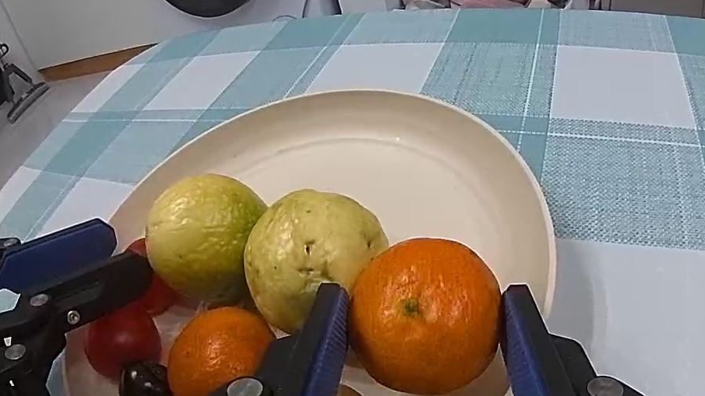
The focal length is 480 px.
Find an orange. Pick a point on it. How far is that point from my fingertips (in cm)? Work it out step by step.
Where the fingertips would meet: pixel (427, 316), depth ~ 12.9 cm
Orange: pixel (424, 303), depth ~ 10.6 cm
Forward = object depth - fingertip depth = 10.6 - 12.9 = -2.3 cm
Right of the fingertips ~ -0.1 cm
Down from the fingertips ~ -0.9 cm
Distance = sqrt(forward**2 + right**2 + down**2) = sqrt((-2.3)**2 + (-0.1)**2 + (-0.9)**2) = 2.5 cm
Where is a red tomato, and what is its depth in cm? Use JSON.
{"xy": [121, 338], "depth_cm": 14.2}
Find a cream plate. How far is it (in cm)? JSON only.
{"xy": [416, 159], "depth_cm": 21.1}
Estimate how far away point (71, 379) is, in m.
0.132
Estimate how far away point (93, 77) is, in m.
1.677
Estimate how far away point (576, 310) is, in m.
0.157
